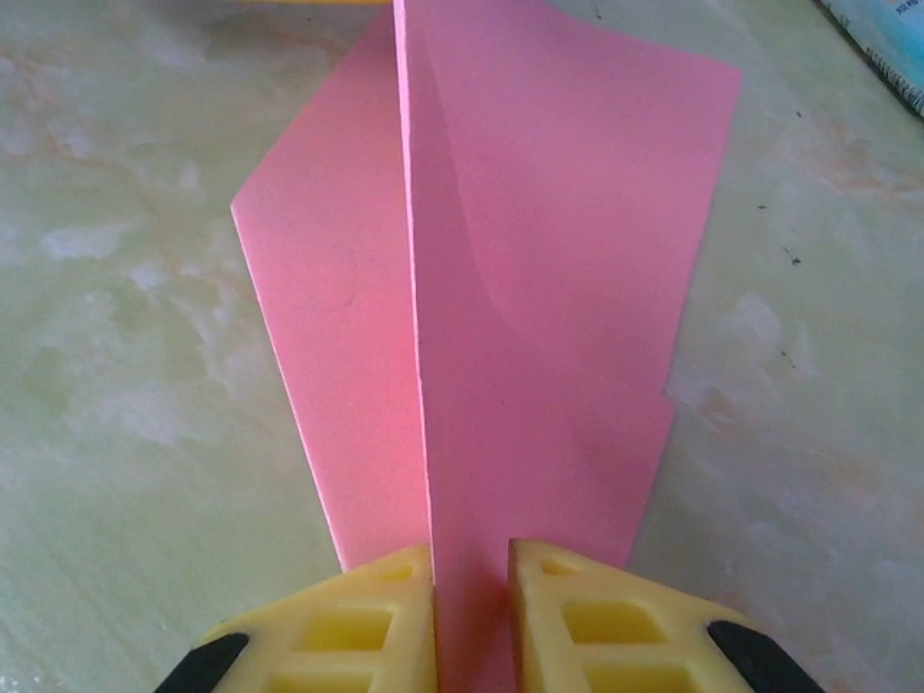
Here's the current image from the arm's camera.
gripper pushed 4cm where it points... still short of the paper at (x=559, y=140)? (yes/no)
Yes.

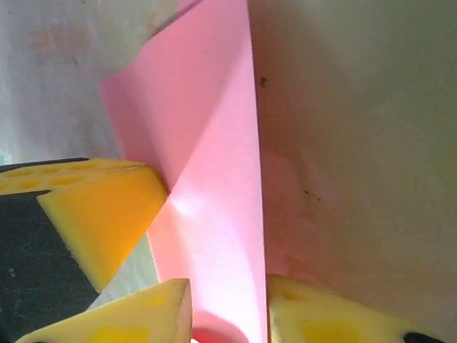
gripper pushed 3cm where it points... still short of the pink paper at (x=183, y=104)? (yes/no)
Yes.

